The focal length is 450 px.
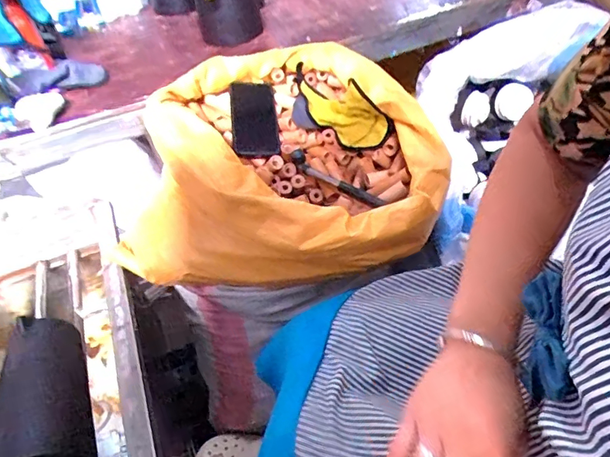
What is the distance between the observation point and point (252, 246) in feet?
2.078

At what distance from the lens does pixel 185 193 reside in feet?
2.102

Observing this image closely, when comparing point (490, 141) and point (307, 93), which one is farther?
point (490, 141)

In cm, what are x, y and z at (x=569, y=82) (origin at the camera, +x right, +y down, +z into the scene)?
(20.8, -11.5, 35.5)

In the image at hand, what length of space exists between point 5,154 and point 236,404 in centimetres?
60.5

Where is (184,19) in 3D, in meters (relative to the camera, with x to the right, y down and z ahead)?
(-0.259, -0.449, 0.968)

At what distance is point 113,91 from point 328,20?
0.458 meters

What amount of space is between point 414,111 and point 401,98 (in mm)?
30

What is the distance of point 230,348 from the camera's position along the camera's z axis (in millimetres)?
828

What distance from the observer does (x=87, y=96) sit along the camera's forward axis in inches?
31.82

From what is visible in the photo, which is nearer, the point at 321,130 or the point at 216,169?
the point at 216,169

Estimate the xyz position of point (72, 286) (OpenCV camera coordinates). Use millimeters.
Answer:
(-458, 115, 891)

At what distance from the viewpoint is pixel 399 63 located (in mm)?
907

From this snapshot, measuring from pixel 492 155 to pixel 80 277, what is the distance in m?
0.851

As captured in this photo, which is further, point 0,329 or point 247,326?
point 0,329

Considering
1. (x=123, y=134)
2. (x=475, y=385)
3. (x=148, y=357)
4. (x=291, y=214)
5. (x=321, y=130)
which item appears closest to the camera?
(x=475, y=385)

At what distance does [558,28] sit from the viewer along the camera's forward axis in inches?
31.43

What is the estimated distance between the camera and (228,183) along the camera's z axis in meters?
0.605

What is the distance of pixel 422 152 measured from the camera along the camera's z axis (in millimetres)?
635

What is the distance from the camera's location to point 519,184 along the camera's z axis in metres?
0.411

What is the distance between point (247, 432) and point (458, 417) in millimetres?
645

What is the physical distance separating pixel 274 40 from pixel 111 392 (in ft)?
2.503

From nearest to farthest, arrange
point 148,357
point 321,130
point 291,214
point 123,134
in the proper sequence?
point 291,214, point 321,130, point 123,134, point 148,357
